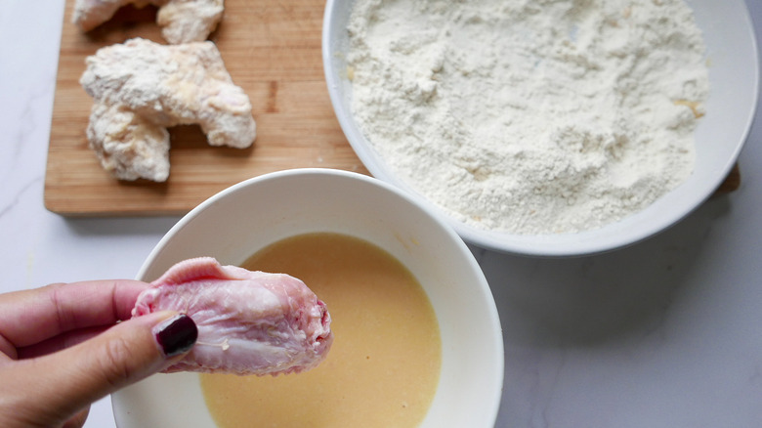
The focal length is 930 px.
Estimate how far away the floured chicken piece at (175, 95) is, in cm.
49.3
